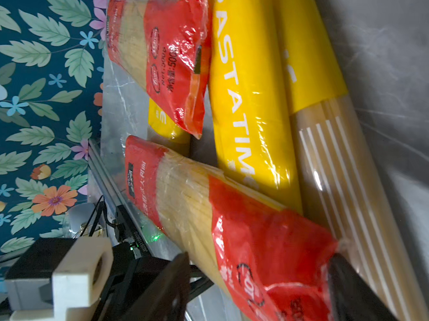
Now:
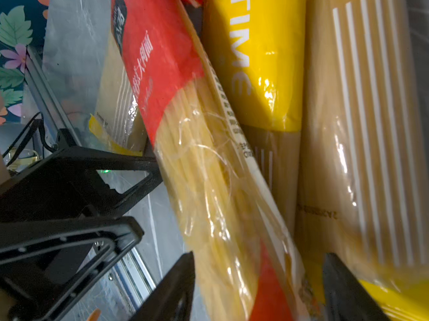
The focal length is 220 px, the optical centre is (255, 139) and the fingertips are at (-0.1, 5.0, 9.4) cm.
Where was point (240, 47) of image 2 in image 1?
[245, 160]
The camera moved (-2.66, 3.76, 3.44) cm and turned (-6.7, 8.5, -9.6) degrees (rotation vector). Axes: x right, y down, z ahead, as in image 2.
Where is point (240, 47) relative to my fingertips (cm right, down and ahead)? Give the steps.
Same point in image 1: (245, 160)
Lens distortion: small, but non-square pixels can throw off triangulation
Depth ~ 11.3 cm
Right of the camera ~ -0.8 cm
Down from the camera ~ -4.4 cm
Offset = (right, down, depth) - fingertips = (-0.8, -4.4, 11.3) - (-0.1, 5.0, 9.4) = (-0.7, -9.4, 1.9) cm
Would closing now pinch that exact spot? no
